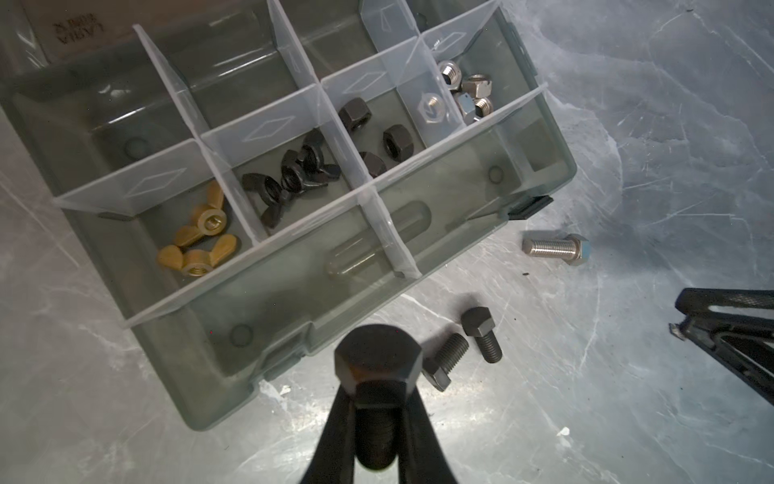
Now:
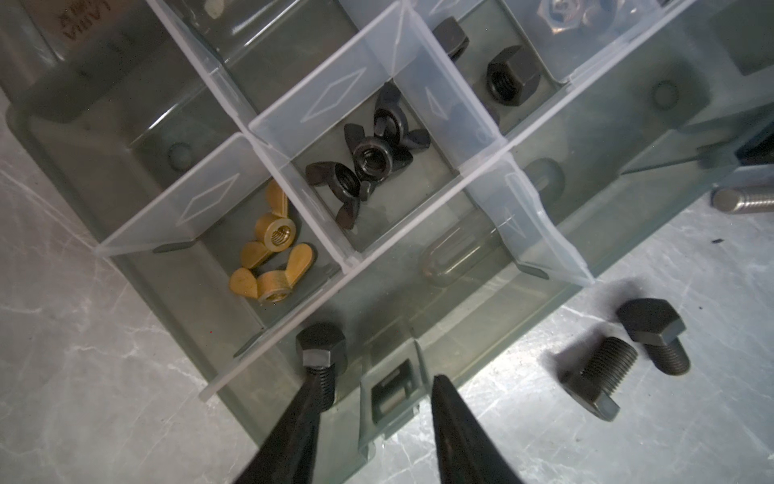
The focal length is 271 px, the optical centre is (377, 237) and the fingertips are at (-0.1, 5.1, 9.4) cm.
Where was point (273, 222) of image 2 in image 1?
[209, 210]
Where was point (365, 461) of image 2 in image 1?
[249, 396]
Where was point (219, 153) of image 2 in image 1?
[172, 150]
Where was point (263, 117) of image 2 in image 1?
[213, 132]
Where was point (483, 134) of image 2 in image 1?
[361, 172]
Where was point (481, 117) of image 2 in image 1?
[358, 161]
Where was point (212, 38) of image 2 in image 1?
[184, 69]
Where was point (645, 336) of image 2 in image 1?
[472, 330]
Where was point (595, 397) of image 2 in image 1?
[435, 371]
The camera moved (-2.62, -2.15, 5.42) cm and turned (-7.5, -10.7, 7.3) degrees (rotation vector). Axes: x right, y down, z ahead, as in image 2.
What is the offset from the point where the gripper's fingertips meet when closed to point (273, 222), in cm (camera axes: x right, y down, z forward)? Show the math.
Match in image 1: (209, 210)
Lens distortion: small
Corrected for the turn = (209, 210) rotated by (7.5, 10.7, -7.3) degrees = (266, 195)
Disparity in y = 195 − 222 = -27 px
Pixels from centre = 195 − 237 = -42 px
Depth = (focal length × move down − pixels from centre × move ahead) / disparity = (271 × (-2.15) − (-42) × 5.42) / (-27) = (-582.65 − (-227.64)) / (-27) = -355.01 / (-27) = 13.1 cm
Right of the camera = (x − centre x) × depth / focal length = (273 − 377) × 13.1 / 271 = -5.0 cm
Down from the camera = (y − centre y) × depth / focal length = (222 − 237) × 13.1 / 271 = -0.7 cm
From the fingertips = (right, down, depth) − fingertips = (-5.0, -0.7, 13.1) − (-0.1, 5.1, 9.4) = (-4.9, -5.8, 3.7) cm
Is that point where the fingertips would close? no
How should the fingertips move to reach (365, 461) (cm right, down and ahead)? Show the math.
Match in image 1: (249, 396)
Lens distortion: small
Corrected for the turn = (249, 396) rotated by (7.5, 10.7, -7.3) degrees = (329, 354)
Disparity in y = 354 − 461 = -107 px
Pixels from centre = 354 − 237 = 117 px
Depth = (focal length × move down − pixels from centre × move ahead) / disparity = (271 × (-2.15) − 117 × 5.42) / (-107) = (-582.65 − 634.14) / (-107) = -1216.79 / (-107) = 11.4 cm
Right of the camera ≈ -0.5 cm
Down from the camera ≈ 8.8 cm
From the fingertips = (right, down, depth) − fingertips = (-0.5, 8.8, 11.4) − (-0.1, 5.1, 9.4) = (-0.4, 3.7, 2.0) cm
Is that point where the fingertips would close? no
